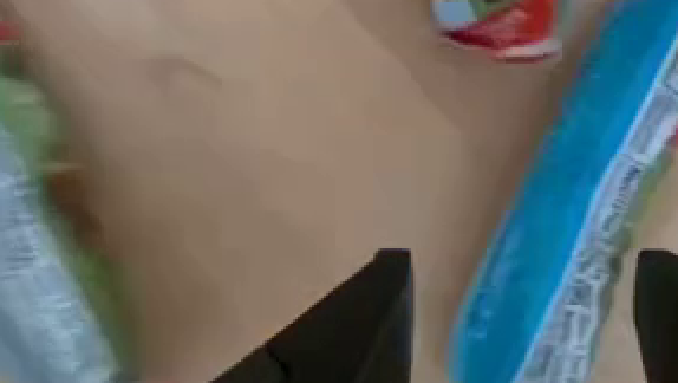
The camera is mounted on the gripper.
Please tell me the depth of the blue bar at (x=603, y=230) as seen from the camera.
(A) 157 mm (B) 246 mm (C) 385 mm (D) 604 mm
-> (A) 157 mm
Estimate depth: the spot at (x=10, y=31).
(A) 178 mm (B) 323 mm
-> (A) 178 mm
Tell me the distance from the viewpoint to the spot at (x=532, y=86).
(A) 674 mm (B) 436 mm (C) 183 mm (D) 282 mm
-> (C) 183 mm
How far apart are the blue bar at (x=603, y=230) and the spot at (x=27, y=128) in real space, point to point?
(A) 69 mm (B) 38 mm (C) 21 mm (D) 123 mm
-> (D) 123 mm
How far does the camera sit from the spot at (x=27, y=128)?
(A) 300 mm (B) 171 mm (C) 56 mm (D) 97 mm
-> (B) 171 mm
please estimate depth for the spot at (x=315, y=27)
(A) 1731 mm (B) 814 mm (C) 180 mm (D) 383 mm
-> (C) 180 mm
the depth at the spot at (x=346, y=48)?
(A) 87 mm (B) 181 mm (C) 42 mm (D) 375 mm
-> (B) 181 mm
